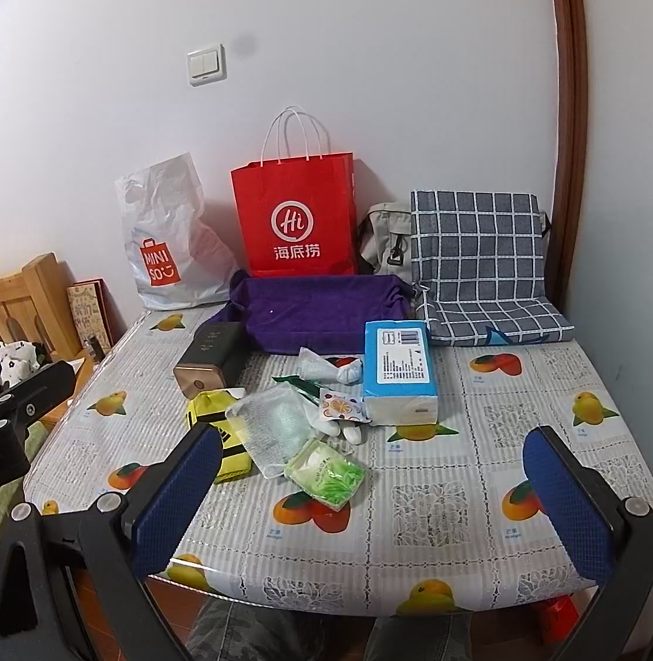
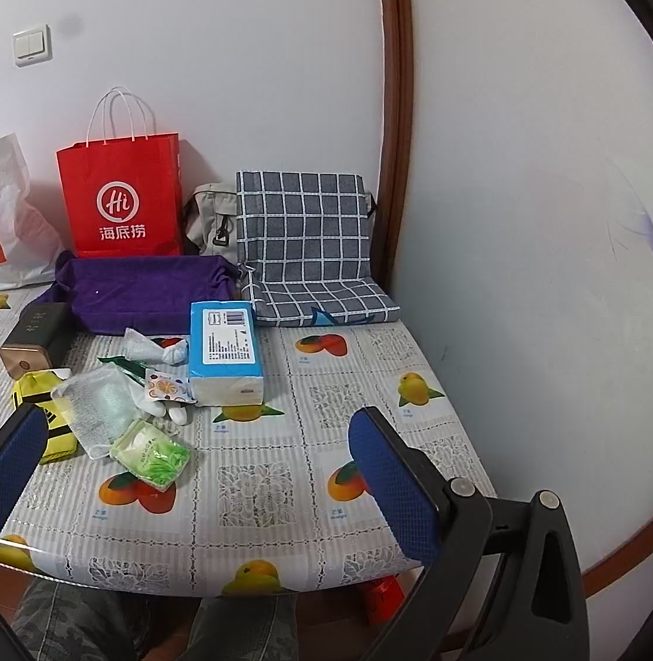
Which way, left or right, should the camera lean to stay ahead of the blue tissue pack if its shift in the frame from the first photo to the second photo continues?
left
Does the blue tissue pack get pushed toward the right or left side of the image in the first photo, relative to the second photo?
right
